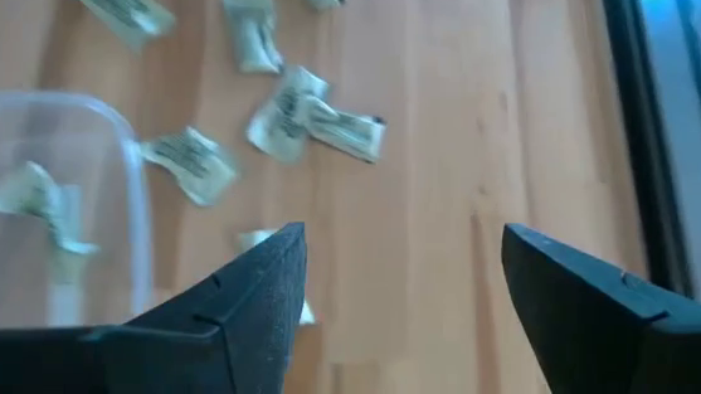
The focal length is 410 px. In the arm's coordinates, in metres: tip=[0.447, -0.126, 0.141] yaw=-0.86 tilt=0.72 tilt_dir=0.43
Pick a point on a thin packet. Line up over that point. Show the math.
Thin packet: at (248, 5)
Going straight down, the gripper lands at: (332, 275)
Offset right in the picture ~ -0.063 m
Offset up in the picture ~ 0.173 m
Picture right, in the arm's axes = (cos(yaw), sin(yaw)) = (cos(-0.86), sin(-0.86)) = (0.652, -0.758)
Picture up, in the arm's axes = (-sin(yaw), cos(yaw)) = (0.758, 0.652)
Move = offset right * picture right + offset up * picture up = -0.063 * (0.652, -0.758) + 0.173 * (0.758, 0.652) = (0.090, 0.161) m
New position = tip + move = (0.447, -0.126) + (0.090, 0.161) = (0.537, 0.035) m
Distance to move = sqrt(0.090**2 + 0.161**2) = 0.184 m
Lined up before the move (within 0.02 m)? 0.184 >= 0.02, so no
